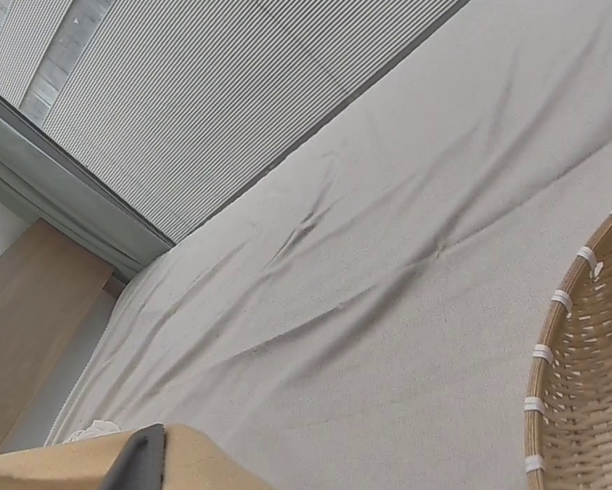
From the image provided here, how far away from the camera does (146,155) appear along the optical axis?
121.0 centimetres

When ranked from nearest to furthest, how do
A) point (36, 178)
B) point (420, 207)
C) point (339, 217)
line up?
point (420, 207) < point (339, 217) < point (36, 178)

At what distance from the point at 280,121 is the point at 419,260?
33.46 inches

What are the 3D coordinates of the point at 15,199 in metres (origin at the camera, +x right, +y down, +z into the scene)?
(-1.122, -0.188, 1.116)

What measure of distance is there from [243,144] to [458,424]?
107.5cm

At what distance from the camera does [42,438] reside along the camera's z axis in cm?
84.5

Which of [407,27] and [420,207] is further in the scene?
[407,27]

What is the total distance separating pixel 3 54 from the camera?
946mm

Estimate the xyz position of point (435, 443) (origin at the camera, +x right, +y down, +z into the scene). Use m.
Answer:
(0.110, 0.151, 0.278)

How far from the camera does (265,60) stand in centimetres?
104.4

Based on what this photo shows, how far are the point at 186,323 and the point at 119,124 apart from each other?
0.83 metres

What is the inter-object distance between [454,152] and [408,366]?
31.2cm

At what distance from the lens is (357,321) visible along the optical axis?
43.2 cm

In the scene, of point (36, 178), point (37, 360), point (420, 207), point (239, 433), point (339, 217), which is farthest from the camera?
point (36, 178)

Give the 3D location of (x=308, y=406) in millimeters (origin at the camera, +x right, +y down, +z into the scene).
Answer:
(10, 173, 389)

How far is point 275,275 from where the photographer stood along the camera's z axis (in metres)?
0.64

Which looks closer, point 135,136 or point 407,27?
point 407,27

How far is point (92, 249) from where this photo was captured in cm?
128.2

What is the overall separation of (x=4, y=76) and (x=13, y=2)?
0.999 feet

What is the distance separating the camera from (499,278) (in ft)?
1.13

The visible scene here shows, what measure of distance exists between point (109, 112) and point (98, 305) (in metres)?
0.78

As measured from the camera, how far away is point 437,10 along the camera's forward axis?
97.1cm

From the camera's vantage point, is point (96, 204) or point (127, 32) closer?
point (127, 32)
